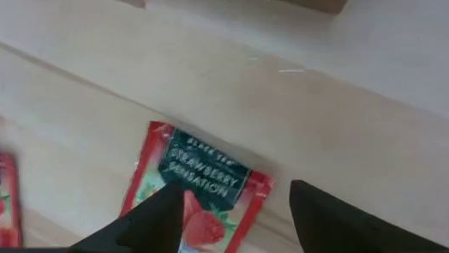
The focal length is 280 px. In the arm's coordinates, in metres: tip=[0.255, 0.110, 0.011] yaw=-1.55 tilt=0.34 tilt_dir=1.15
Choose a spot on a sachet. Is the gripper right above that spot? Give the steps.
Sachet: at (202, 191)
Spot straight below the gripper: (248, 172)
Offset right in the image: about -0.021 m
Offset up in the image: about -0.012 m
Image right, in the arm's axes = (cos(yaw), sin(yaw)) = (cos(-1.55), sin(-1.55)) = (0.021, -1.000)
Image up, in the arm's axes = (-sin(yaw), cos(yaw)) = (1.000, 0.021)
Move = offset right * image right + offset up * image up = -0.021 * (0.021, -1.000) + (-0.012) * (1.000, 0.021) = (-0.012, 0.021) m
Target = tip + move = (0.255, 0.110) + (-0.012, 0.021) = (0.243, 0.131) m
Distance to move = sqrt((-0.012)^2 + 0.021^2) = 0.024 m
Lined up (within 0.02 m)? 0.024 >= 0.02, so no
